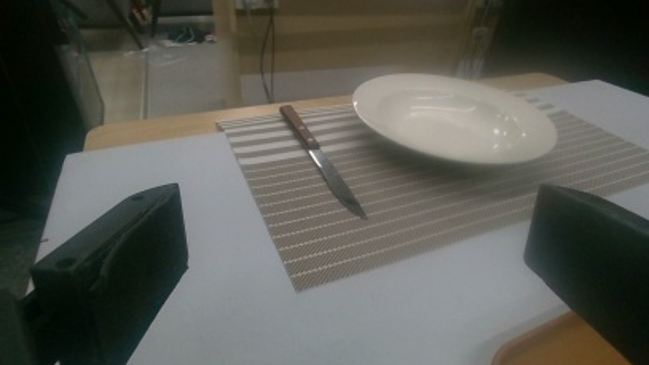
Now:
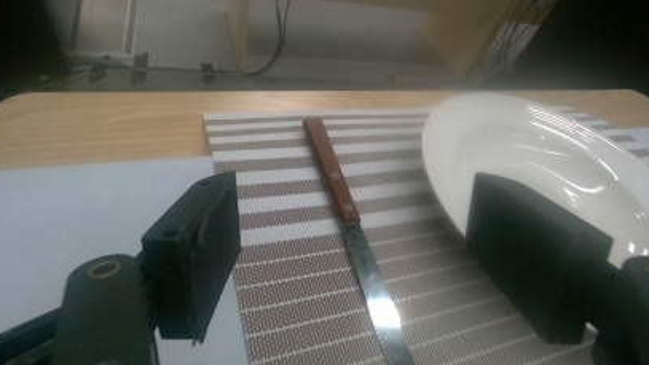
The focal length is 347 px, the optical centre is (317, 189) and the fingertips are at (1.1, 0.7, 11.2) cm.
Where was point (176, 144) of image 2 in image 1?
[200, 131]
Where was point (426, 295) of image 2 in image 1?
[366, 175]
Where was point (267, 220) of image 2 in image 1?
[262, 153]
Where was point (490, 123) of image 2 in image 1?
[398, 89]
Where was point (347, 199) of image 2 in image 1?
[309, 136]
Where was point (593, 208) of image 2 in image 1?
[467, 117]
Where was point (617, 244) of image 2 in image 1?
[486, 132]
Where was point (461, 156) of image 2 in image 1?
[382, 108]
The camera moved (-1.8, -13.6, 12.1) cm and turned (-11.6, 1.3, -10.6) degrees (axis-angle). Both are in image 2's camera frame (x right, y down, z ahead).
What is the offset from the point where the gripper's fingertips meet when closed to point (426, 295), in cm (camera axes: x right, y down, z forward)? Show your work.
Match in image 1: (366, 175)
Lens distortion: small
With the camera's turn undone = (366, 175) rotated by (11.6, -1.3, 10.6) degrees = (368, 113)
Shift in y = 113 - 295 = -182 px
Pixels from centre = 113 - 189 = -76 px
Depth = (focal length · move down - pixels from centre · move ahead) / shift = (347 · (-13.6) - (-76) · 12.1) / (-182) = (-4719.2 - (-919.6)) / (-182) = -3799.6 / (-182) = 20.9 cm
Right of the camera = (x - centre x) · depth / focal length = (426 - 317) · 20.9 / 347 = 6.6 cm
Down from the camera = (y - centre y) · depth / focal length = (295 - 189) · 20.9 / 347 = 6.4 cm
From the fingertips = (right, down, depth) - fingertips = (6.6, 6.4, 20.9) - (1.1, 0.7, 11.2) = (5.5, 5.7, 9.7) cm
Between the fingers? no
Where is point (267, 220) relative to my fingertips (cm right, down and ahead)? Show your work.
Match in image 1: (262, 153)
Lens distortion: small
With the camera's turn undone = (262, 153) rotated by (11.6, -1.3, 10.6) degrees = (266, 69)
Shift in y = 69 - 220 = -151 px
Pixels from centre = 69 - 189 = -120 px
Depth = (focal length · move down - pixels from centre · move ahead) / shift = (347 · (-13.6) - (-120) · 12.1) / (-151) = (-4719.2 - (-1452)) / (-151) = -3267.2 / (-151) = 21.6 cm
Right of the camera = (x - centre x) · depth / focal length = (267 - 317) · 21.6 / 347 = -3.1 cm
Down from the camera = (y - centre y) · depth / focal length = (220 - 189) · 21.6 / 347 = 1.9 cm
From the fingertips = (right, down, depth) - fingertips = (-3.1, 1.9, 21.6) - (1.1, 0.7, 11.2) = (-4.2, 1.2, 10.4) cm
Between the fingers? no
